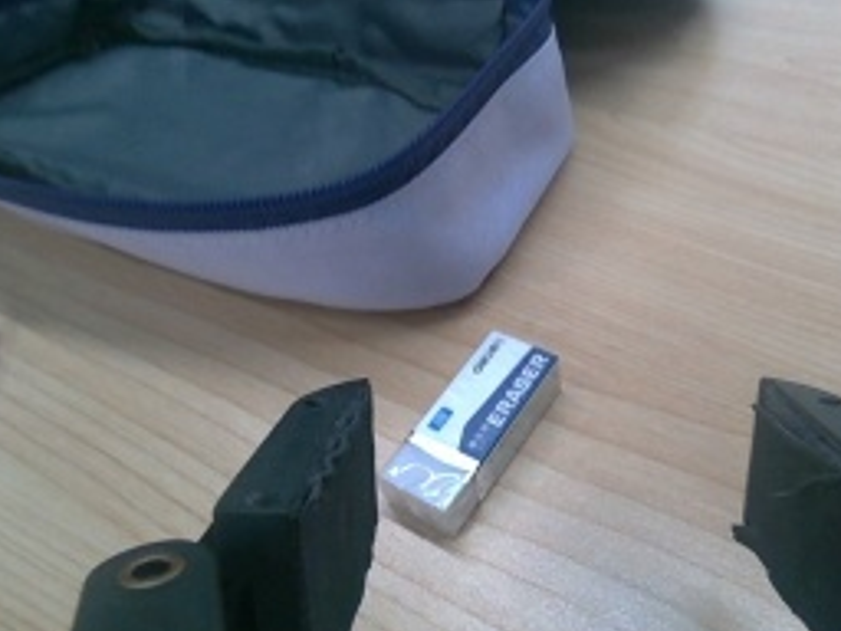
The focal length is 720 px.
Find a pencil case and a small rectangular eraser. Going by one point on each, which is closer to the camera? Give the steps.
Pencil case: at (307, 146), depth: about 22.1 cm
Small rectangular eraser: at (448, 465), depth: about 14.0 cm
Depths: 14.0 < 22.1
Answer: small rectangular eraser
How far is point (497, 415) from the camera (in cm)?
14.5
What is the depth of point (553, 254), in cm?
18.9
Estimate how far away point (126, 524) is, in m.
0.154
